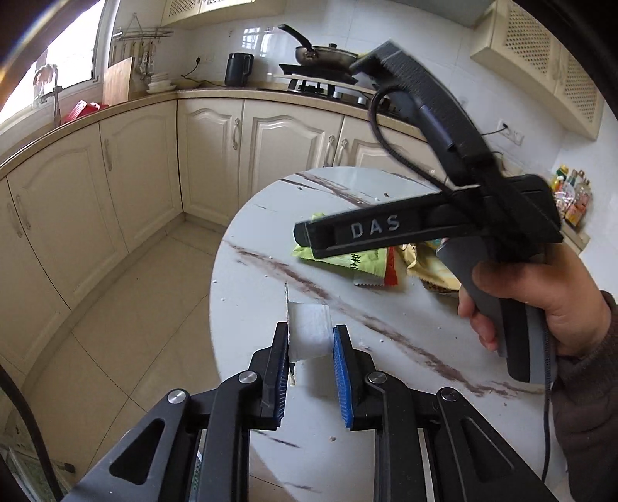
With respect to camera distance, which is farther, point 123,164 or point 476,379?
point 123,164

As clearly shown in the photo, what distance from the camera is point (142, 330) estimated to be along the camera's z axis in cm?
84.0

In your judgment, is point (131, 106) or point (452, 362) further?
point (131, 106)

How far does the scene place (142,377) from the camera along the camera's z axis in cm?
70.3

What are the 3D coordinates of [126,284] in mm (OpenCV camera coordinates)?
(-904, 94, 969)

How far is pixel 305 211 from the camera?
30.9cm

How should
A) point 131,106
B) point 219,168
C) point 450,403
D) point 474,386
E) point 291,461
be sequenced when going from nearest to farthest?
point 450,403
point 291,461
point 474,386
point 131,106
point 219,168

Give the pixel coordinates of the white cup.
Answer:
(309, 328)

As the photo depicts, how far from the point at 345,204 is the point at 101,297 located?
1.215 metres

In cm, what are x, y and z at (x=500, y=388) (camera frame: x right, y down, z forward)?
(18.0, 11.7, 16.1)

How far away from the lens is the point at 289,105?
0.818 metres

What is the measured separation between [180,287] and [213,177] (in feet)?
1.906

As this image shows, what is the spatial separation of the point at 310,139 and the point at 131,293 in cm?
105.7

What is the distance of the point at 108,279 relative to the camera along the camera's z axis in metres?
0.889

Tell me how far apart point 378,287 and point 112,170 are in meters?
1.067

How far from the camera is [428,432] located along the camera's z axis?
0.197ft

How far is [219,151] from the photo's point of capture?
1043mm

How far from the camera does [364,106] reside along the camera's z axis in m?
0.808
